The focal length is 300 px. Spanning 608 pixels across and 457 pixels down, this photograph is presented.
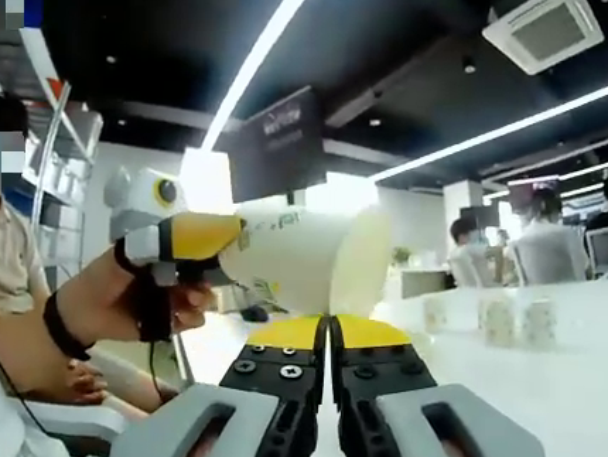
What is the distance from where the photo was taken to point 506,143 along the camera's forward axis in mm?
4340

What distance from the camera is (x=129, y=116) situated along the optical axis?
3.670m

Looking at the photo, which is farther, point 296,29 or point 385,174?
point 385,174

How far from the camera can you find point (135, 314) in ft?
0.752

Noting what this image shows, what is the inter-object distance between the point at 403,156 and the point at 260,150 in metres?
4.787

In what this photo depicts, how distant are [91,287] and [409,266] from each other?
200.89 inches

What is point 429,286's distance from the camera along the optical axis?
413.7cm

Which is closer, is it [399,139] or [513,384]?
[513,384]

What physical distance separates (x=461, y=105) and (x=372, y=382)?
4.429 meters

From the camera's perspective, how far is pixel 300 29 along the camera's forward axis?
2.471 metres

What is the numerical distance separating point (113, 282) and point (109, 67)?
12.585ft

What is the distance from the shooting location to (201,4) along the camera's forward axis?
199.6cm

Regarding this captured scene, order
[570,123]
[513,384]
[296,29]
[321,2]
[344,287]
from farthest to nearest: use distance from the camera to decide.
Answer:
[570,123]
[296,29]
[321,2]
[513,384]
[344,287]

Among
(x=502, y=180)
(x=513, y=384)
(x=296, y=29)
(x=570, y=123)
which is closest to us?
(x=513, y=384)

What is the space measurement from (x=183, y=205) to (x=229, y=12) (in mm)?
2711

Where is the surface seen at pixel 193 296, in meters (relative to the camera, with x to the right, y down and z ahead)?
(-0.097, 0.062, 0.246)

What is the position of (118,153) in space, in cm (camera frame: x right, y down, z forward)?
(-322.8, -114.6, 432.0)

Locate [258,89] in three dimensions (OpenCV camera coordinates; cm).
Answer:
(-62.4, -178.7, 357.8)

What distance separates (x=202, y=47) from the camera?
8.511 ft

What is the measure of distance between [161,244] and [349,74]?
141.20 inches

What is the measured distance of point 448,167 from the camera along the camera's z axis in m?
5.584

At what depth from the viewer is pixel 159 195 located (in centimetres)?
24.1
